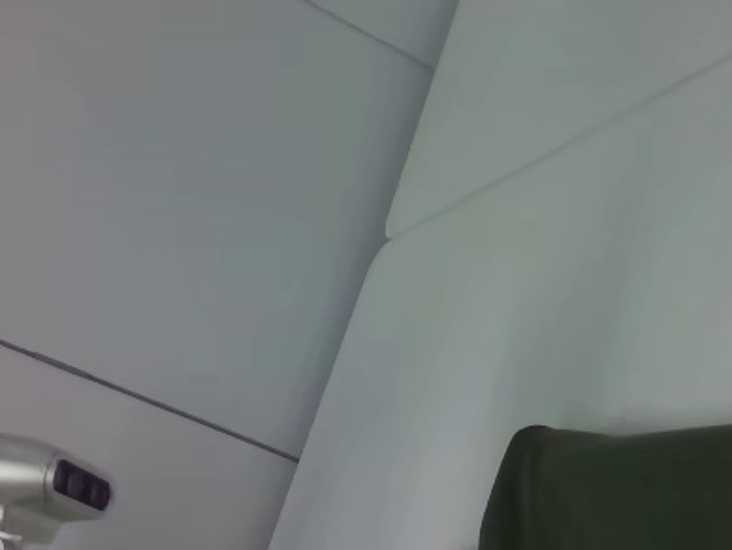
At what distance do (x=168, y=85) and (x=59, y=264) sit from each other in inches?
7.22

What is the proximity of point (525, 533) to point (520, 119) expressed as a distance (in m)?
0.360

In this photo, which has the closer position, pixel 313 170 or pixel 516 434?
pixel 516 434

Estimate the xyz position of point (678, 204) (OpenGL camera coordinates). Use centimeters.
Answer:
(15.6, 3.5, -56.5)

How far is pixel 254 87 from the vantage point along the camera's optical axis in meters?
1.022

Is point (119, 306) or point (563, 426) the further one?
point (119, 306)

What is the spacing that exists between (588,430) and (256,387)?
0.463 m

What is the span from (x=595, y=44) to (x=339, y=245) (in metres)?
0.353

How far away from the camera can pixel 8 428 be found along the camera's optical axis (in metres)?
0.894

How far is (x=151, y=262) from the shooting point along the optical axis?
95.8cm

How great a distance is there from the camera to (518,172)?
2.539 ft

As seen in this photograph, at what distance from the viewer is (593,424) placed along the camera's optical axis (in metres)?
0.552

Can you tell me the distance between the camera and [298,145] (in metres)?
1.028

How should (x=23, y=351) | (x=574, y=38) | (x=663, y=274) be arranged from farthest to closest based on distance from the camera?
1. (x=23, y=351)
2. (x=574, y=38)
3. (x=663, y=274)

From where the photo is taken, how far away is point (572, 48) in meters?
0.777

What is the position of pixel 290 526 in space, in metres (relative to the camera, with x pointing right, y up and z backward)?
(-0.058, -0.196, -0.908)

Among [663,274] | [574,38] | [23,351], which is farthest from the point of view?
[23,351]

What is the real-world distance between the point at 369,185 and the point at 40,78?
0.982 feet

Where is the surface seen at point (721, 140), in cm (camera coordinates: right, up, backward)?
(17.4, 6.6, -55.3)

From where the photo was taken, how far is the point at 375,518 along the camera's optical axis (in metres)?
0.755

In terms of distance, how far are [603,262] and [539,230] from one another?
3.88 inches

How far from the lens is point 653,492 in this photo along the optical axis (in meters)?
0.471
